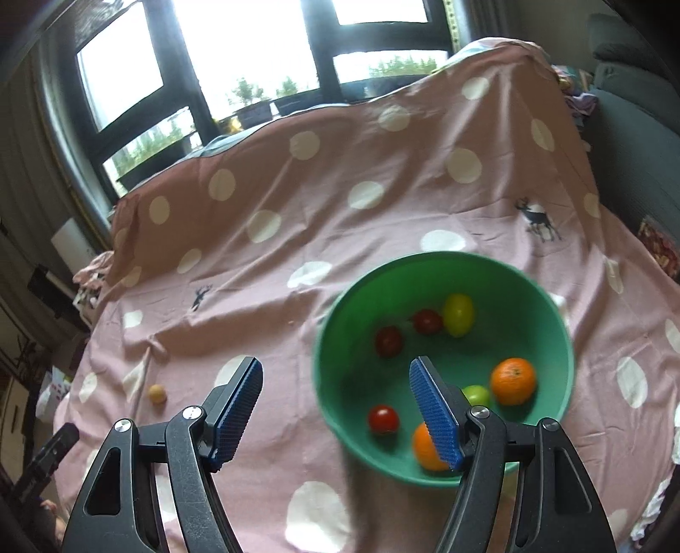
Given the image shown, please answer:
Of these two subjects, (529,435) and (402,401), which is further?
(402,401)

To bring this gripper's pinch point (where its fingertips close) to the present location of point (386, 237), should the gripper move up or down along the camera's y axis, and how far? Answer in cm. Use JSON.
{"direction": "up", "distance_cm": 12.2}

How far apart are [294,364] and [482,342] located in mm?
198

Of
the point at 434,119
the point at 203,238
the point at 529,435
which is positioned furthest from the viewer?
the point at 203,238

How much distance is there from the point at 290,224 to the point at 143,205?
0.43m

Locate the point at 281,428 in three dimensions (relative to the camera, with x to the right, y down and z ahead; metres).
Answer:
(-0.054, 0.129, 0.221)

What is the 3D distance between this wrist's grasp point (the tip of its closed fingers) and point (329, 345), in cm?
8.1

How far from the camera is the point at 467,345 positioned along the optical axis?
0.24 meters

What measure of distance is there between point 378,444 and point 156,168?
1462 millimetres

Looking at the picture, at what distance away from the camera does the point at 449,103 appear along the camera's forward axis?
40.7 cm

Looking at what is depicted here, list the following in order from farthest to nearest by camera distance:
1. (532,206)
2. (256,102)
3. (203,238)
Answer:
(256,102)
(203,238)
(532,206)

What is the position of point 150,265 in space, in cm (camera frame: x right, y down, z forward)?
(-46.7, -6.6, 52.7)

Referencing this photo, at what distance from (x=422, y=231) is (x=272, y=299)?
250mm

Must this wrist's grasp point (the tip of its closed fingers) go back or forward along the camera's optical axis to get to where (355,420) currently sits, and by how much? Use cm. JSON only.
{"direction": "forward", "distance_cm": 7.8}

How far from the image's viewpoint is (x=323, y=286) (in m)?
0.32

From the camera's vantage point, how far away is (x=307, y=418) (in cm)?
21.2

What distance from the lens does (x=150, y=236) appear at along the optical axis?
20.77 inches

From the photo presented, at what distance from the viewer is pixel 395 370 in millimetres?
248

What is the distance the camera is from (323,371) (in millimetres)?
188

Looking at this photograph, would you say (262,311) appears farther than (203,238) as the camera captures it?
No

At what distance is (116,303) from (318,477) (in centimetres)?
62.3

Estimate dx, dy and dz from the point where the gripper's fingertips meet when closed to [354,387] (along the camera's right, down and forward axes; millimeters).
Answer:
(13, 53, 106)

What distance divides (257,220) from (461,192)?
384mm

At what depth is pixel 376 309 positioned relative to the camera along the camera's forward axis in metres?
0.26

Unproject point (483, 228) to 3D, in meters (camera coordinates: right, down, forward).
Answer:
(0.233, -0.102, 0.370)

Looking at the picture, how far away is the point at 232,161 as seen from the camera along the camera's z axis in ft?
1.61
